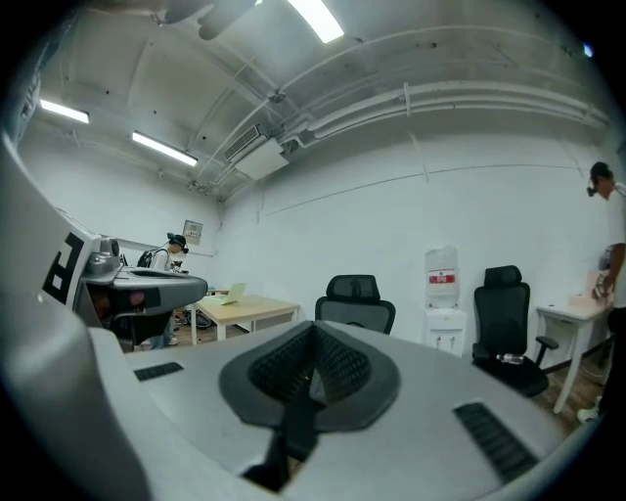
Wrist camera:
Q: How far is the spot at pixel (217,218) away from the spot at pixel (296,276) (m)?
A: About 2.92 m apart.
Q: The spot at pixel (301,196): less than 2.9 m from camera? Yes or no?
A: Yes.
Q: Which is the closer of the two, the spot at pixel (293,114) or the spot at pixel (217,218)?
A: The spot at pixel (293,114) is the nearer one.
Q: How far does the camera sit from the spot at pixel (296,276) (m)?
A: It's about 1.78 m away.
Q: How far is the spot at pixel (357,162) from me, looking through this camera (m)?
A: About 1.60 m from the camera.
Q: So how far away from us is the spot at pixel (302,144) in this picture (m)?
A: It's 1.62 m away.
